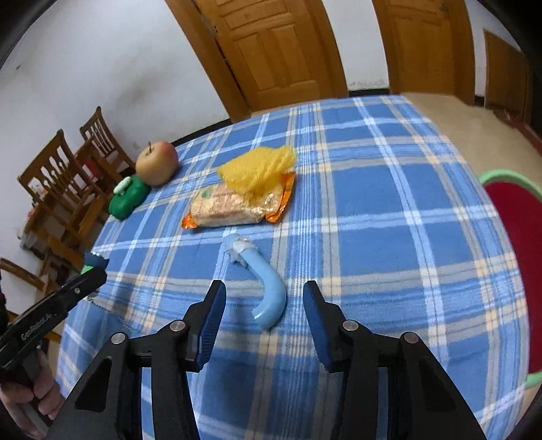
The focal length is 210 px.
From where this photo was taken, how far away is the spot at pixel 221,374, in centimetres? Around 11.1cm.
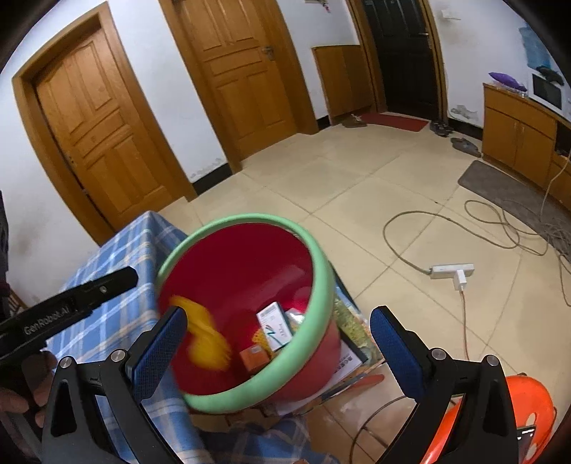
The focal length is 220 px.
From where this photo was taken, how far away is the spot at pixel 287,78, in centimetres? Around 167.3cm.
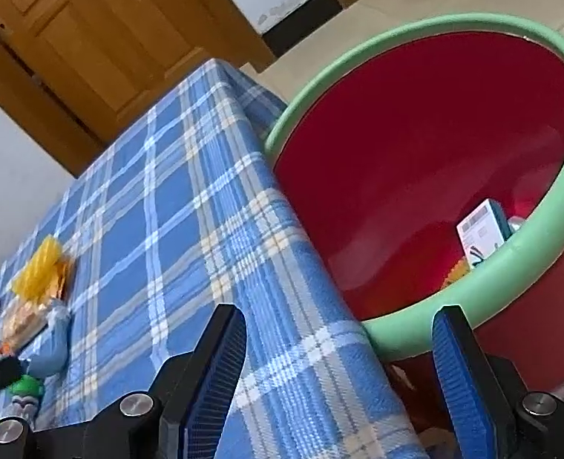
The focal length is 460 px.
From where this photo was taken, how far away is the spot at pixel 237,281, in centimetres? Around 23.2cm.
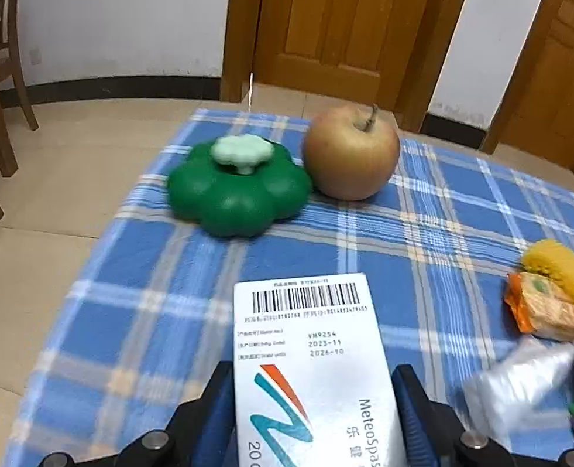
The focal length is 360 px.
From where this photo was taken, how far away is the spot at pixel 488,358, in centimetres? Around 17.2cm.
